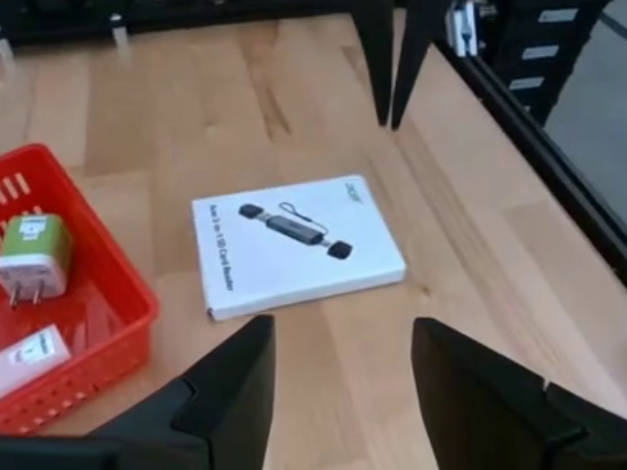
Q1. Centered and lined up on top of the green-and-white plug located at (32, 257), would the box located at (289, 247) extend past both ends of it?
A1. Yes

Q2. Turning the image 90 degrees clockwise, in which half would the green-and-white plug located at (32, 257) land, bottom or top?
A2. Top

